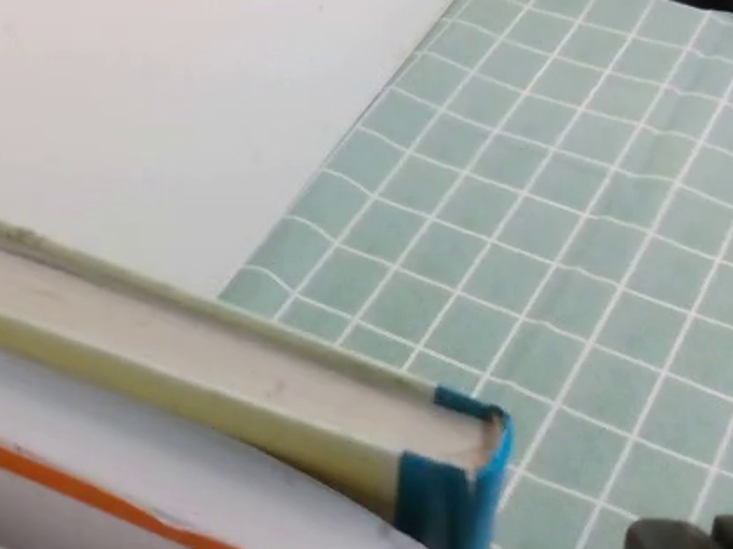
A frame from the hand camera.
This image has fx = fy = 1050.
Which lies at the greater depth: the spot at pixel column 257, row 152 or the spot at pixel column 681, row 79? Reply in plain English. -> That would be the spot at pixel column 681, row 79.
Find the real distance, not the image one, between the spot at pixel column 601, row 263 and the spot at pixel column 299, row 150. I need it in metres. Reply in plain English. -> The distance is about 0.201 meters.
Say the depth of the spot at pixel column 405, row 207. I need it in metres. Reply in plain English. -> I'd estimate 0.704 meters.
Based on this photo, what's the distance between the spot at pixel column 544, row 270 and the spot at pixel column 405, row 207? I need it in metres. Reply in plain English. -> I'd say 0.102 meters.
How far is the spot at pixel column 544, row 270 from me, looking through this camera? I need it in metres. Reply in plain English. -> Approximately 0.662 meters.
